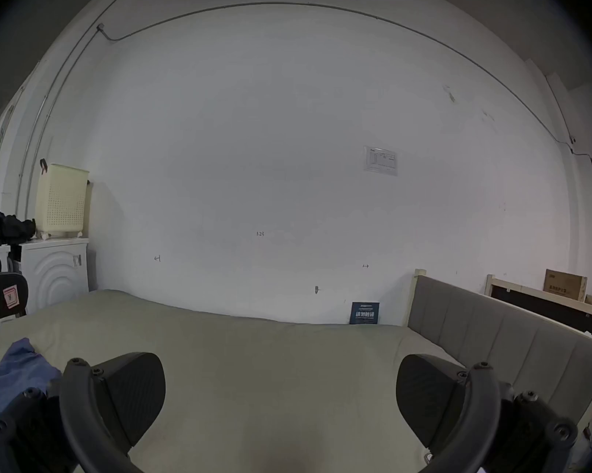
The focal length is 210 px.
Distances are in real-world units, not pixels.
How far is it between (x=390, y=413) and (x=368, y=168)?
1172mm

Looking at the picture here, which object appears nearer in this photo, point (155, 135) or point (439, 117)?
point (155, 135)

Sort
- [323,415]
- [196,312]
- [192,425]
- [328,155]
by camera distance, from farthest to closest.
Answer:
[328,155], [196,312], [323,415], [192,425]

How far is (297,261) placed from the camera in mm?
1125

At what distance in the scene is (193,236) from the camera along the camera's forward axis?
1.094 m

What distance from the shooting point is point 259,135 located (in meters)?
1.114

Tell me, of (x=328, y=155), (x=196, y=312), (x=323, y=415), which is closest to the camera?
(x=323, y=415)

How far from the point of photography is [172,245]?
42.78 inches

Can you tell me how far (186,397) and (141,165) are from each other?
134.1 centimetres

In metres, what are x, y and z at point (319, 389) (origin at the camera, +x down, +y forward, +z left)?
(0.462, 0.520, -0.077)

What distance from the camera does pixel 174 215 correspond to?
1088 mm

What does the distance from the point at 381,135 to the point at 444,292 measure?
3.181ft

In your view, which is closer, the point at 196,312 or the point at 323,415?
the point at 323,415

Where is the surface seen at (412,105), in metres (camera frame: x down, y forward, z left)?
(-0.954, 1.175, -0.844)

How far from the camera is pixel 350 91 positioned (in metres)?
1.144

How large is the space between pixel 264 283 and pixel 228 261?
0.761ft

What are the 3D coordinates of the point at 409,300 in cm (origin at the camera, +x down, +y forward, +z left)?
(37.6, 111.0, -69.6)

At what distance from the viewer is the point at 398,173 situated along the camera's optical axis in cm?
116.4

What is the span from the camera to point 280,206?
1.122 meters

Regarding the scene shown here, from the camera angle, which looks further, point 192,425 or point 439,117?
point 439,117

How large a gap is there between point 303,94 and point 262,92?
0.254 metres

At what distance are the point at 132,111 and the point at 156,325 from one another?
1503 mm

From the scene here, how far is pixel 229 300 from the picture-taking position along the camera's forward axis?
3.605 feet
